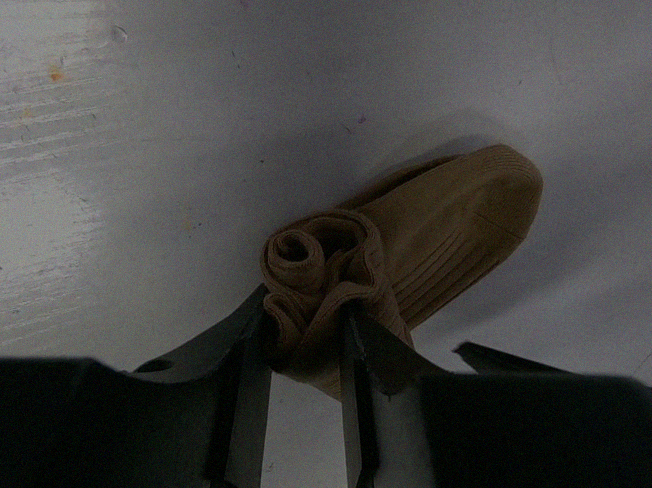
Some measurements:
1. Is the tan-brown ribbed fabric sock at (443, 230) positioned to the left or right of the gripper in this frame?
right
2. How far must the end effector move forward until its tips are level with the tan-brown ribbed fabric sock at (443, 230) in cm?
3.3 centimeters
